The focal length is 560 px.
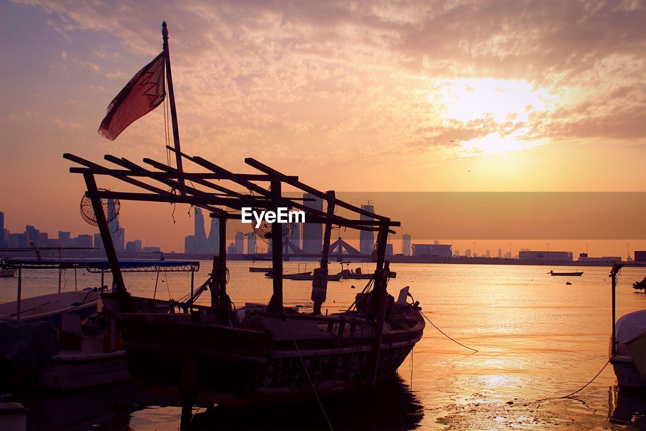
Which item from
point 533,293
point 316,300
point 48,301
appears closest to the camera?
point 316,300

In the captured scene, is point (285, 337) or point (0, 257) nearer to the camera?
point (285, 337)

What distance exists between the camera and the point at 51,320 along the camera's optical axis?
1688 cm

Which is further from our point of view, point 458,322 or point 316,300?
point 458,322

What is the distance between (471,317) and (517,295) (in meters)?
33.4

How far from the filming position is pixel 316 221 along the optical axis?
1428 cm

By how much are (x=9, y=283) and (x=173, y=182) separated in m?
79.3

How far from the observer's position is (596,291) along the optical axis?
3061 inches

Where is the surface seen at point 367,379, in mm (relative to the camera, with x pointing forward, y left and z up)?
(13414, -1058, -3924)

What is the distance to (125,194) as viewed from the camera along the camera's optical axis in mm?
11156

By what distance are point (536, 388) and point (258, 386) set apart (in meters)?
9.53

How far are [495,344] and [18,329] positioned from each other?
19.6 meters

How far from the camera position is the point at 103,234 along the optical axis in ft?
38.1

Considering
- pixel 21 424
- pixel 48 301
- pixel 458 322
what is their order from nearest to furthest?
pixel 21 424, pixel 48 301, pixel 458 322

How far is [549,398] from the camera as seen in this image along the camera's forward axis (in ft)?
49.1

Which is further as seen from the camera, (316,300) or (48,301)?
(48,301)

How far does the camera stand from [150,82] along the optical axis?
11.4 meters

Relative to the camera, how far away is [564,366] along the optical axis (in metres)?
19.9

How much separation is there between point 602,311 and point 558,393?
113 ft

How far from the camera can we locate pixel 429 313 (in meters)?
42.6

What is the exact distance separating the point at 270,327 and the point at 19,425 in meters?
4.82

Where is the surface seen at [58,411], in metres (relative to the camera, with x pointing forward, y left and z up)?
(12.51, 5.90, -4.37)

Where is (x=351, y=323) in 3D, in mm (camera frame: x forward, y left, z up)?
(13008, -651, -2516)
